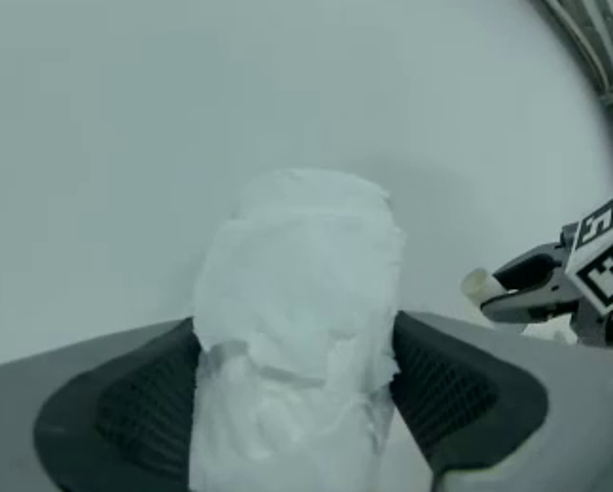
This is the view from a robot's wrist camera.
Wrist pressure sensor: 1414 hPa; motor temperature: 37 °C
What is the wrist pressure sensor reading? The wrist pressure sensor reads 1414 hPa.
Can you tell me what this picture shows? A gripper with dark, textured finger pads holds a crinkled white object over a pale surface, while another gripper with a black-and-white marker holds a small pale piece at the right.
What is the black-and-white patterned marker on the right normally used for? It is normally used to help a camera track position and orientation.
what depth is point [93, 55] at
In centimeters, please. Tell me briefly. Maybe 22.3 cm.
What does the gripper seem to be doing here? Gripping a white, wrapped-looking object
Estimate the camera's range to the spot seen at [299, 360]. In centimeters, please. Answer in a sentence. It's about 7.1 cm away.
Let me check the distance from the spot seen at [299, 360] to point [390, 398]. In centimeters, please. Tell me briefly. Close to 4.0 cm.
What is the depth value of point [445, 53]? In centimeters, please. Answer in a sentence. I'd estimate 51.4 cm.
